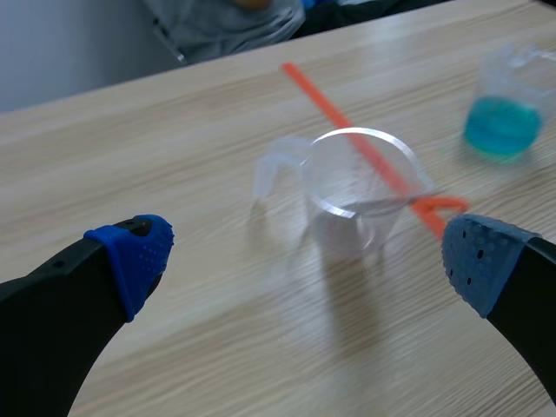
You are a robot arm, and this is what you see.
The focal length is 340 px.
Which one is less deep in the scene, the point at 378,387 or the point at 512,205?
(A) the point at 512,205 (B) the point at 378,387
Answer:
B
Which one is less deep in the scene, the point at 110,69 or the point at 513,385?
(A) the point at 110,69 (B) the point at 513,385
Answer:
B
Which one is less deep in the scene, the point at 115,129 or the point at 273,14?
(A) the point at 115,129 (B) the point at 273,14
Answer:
A
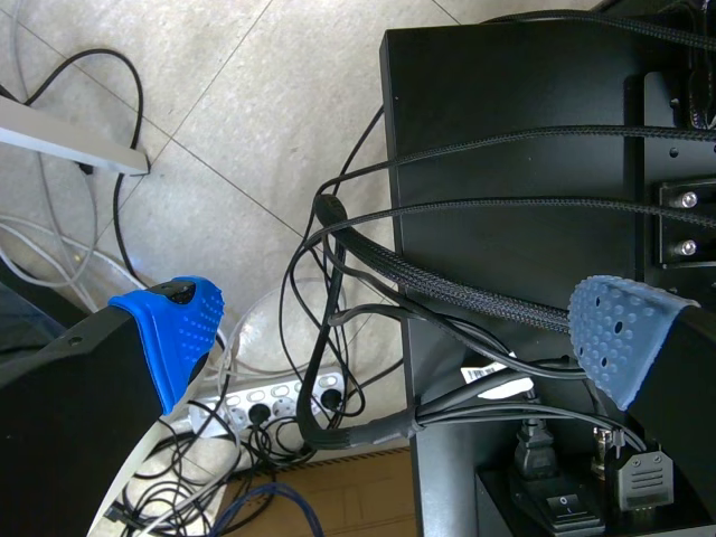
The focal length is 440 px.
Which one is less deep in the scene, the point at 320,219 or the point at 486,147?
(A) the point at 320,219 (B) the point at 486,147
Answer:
B
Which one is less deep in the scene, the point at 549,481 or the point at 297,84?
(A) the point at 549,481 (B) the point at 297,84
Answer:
A
